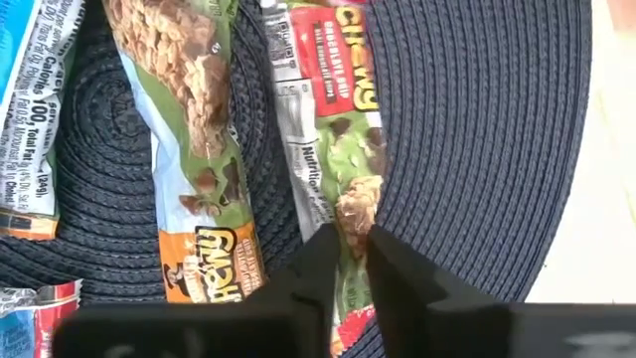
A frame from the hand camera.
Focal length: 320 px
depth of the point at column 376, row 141 0.101 m
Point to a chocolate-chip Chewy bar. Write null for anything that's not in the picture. column 333, row 149
